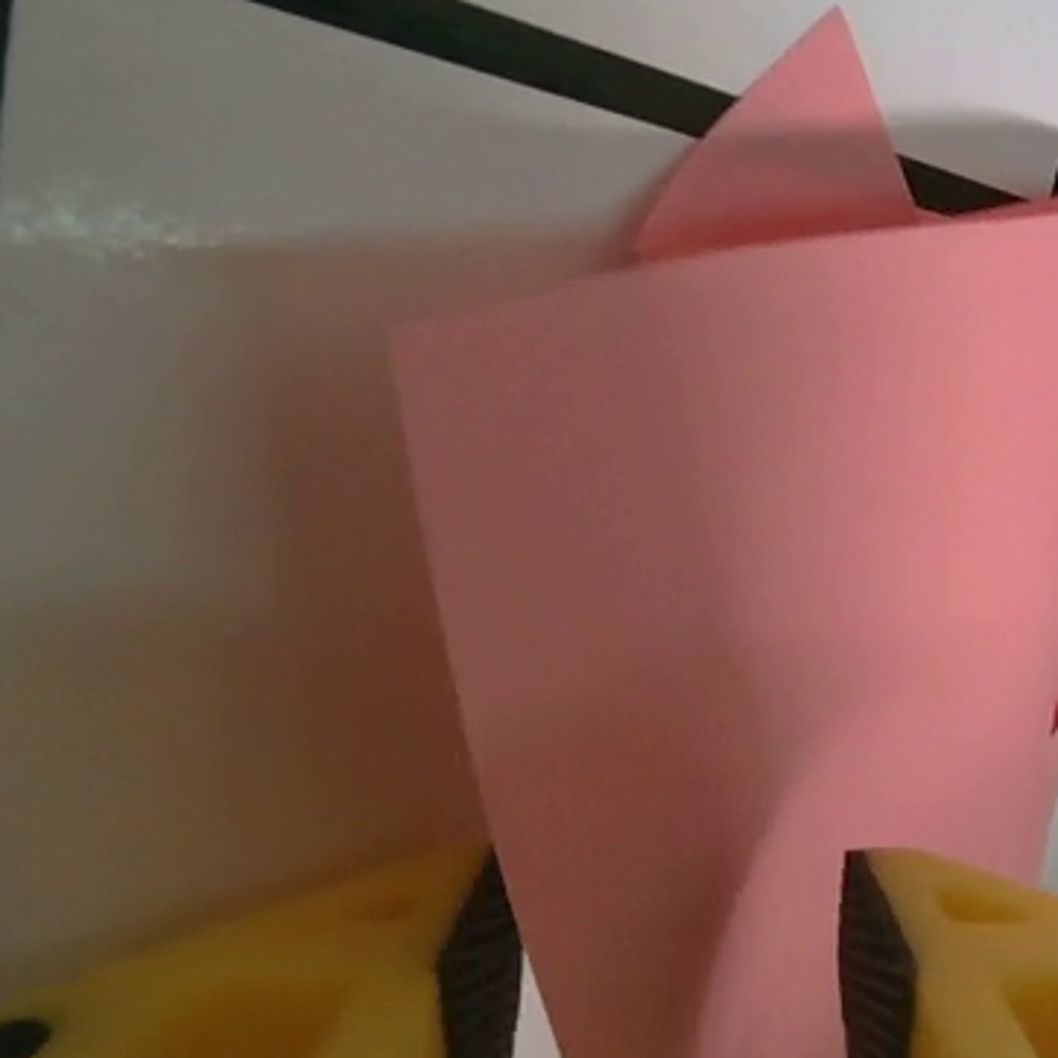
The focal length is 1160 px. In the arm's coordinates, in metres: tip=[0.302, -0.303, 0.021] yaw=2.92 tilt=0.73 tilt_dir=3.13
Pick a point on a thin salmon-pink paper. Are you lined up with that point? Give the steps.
Thin salmon-pink paper: at (749, 486)
Spot straight below the gripper: (659, 882)
Error right in the picture ≈ 0.012 m
Error up in the picture ≈ 0.031 m
Picture right, in the arm's axes = (cos(yaw), sin(yaw)) = (cos(2.92), sin(2.92)) = (-0.976, 0.220)
Picture up, in the arm's axes = (-sin(yaw), cos(yaw)) = (-0.220, -0.976)
Move = error right · picture right + error up · picture up = 0.012 · (-0.976, 0.220) + 0.031 · (-0.220, -0.976) = (-0.019, -0.028) m
Target = tip + move = (0.302, -0.303) + (-0.019, -0.028) = (0.283, -0.331) m
Distance to move = √((-0.019)² + (-0.028)²) = 0.034 m
Lined up (within 0.02 m)? 0.034 ≥ 0.02, so no
